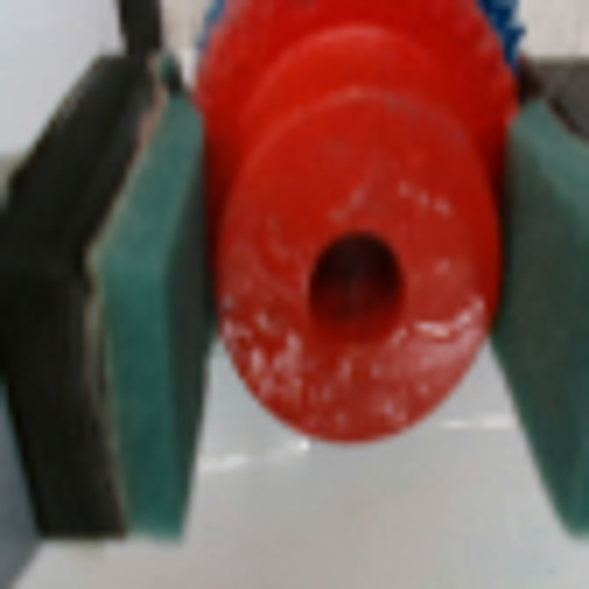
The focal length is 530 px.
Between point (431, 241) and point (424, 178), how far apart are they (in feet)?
0.036

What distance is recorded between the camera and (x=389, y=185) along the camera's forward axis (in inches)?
3.33

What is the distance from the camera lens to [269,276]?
8.8cm

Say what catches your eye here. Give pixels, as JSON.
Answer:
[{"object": "red gear", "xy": [347, 241]}]

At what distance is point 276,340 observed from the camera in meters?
0.092

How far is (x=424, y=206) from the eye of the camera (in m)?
0.086

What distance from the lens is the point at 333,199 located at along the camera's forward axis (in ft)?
0.278

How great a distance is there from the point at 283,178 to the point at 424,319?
35mm

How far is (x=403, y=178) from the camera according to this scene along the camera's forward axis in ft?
0.277

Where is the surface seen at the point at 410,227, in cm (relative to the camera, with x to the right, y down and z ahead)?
(1.9, -1.1, 8.7)

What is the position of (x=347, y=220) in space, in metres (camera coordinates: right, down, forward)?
(0.008, -0.012, 0.086)

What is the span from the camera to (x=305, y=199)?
8.5cm

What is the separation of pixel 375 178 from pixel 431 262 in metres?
0.018

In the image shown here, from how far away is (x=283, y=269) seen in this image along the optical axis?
8.8 cm
